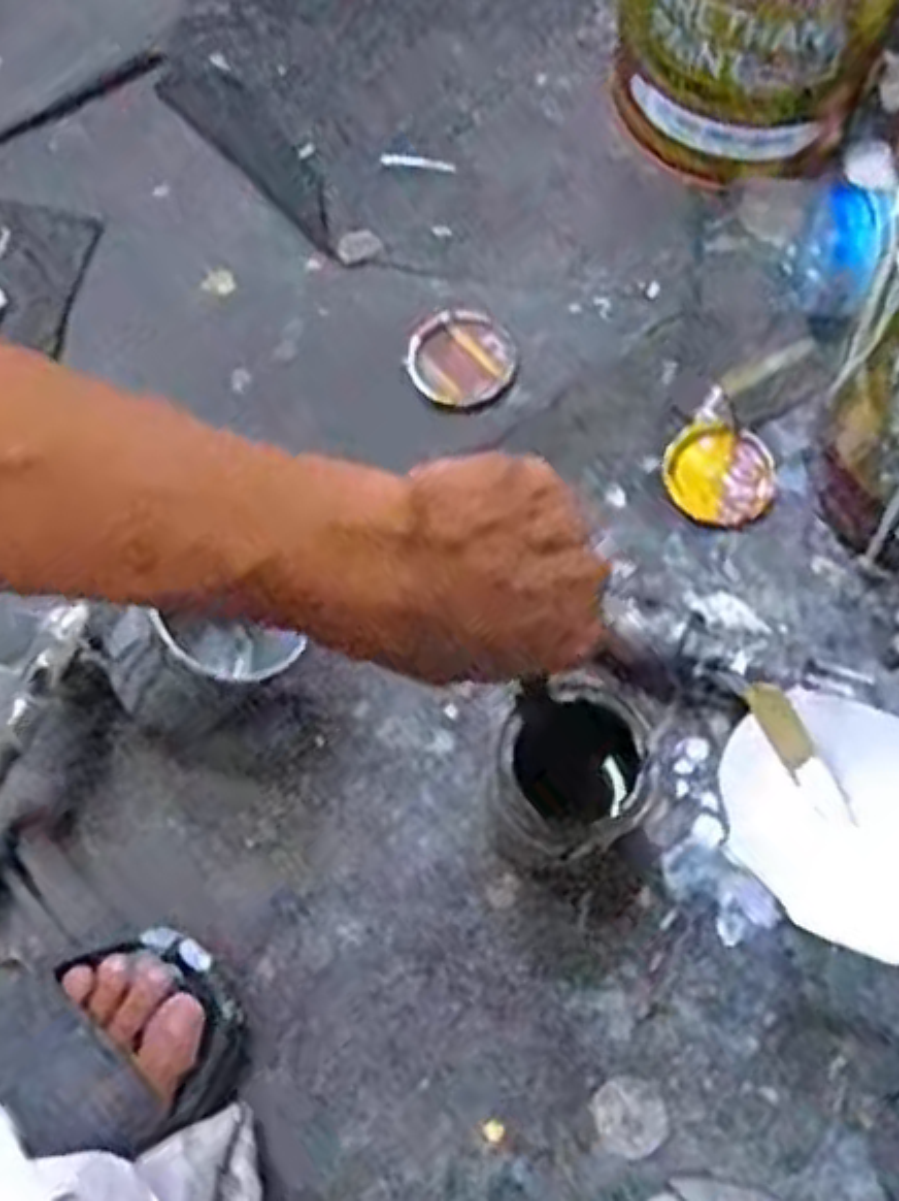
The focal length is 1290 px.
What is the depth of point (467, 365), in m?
0.78
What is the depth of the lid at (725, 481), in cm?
74.7
